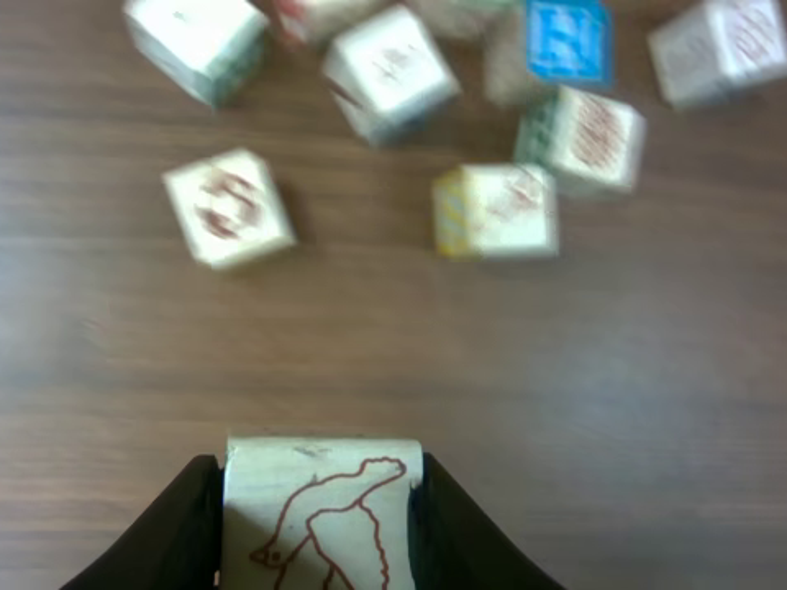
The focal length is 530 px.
Prompt: To shrink the gap between the J-marked cube at (230, 213) and the white cube at (492, 199), which way in the picture should the J-marked cube at (230, 213) be slid, right or left?
Response: right

Prompt: If the white cube at (492, 199) is tapped gently on its left side as the camera sees it, so it shifts a bit, are the J-marked cube at (230, 213) and the white cube at (492, 199) further apart or closer together afterwards?
Response: further apart

